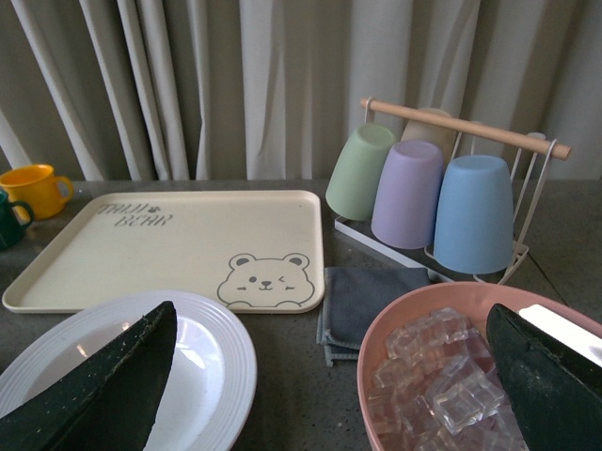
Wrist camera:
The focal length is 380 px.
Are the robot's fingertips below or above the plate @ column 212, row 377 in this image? above
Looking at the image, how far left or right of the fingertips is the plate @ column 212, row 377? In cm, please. 8.9 left
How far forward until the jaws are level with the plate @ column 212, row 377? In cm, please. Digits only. 14.9
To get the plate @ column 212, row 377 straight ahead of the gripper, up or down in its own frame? down
